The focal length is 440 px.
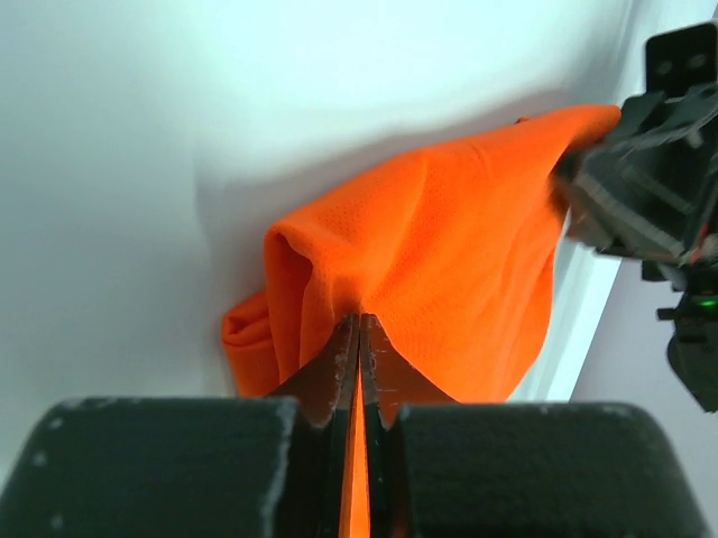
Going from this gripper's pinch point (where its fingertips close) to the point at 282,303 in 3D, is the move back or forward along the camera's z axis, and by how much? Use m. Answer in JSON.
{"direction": "back", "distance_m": 0.024}

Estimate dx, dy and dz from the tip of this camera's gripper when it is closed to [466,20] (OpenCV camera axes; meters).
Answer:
(0.040, -0.104, 0.005)

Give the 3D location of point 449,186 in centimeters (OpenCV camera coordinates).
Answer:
(3.3, -2.9, 15.9)

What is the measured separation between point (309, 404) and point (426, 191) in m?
0.098

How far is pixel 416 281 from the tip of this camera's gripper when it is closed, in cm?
2.9

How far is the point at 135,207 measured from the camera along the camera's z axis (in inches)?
3.56

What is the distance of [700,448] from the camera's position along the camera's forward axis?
672 mm

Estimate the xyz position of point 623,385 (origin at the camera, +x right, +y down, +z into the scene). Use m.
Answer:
(0.441, 0.200, 0.721)

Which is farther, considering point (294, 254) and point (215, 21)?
point (294, 254)

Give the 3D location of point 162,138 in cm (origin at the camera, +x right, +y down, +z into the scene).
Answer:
(-4.0, -2.6, 9.0)

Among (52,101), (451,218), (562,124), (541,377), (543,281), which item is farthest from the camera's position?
(541,377)

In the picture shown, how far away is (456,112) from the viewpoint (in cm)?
17.0

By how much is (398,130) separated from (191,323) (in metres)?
0.090

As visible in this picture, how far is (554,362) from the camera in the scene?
51.8 cm

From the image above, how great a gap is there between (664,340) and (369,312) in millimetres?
703

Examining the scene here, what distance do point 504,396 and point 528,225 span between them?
0.412ft

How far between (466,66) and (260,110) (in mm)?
95

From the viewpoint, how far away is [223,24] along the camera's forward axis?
0.091 metres

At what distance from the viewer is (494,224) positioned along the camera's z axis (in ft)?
0.602

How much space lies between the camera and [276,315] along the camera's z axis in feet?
0.410

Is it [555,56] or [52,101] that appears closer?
[52,101]

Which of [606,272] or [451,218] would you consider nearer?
[451,218]

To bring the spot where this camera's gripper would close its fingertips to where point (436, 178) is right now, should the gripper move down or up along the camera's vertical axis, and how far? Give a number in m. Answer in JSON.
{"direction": "up", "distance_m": 0.048}

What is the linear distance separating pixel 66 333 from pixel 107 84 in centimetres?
4.9

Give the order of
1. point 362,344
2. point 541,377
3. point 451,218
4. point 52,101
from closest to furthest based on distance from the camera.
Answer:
point 52,101, point 362,344, point 451,218, point 541,377

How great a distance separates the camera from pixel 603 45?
0.884ft

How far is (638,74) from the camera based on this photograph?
1.154ft
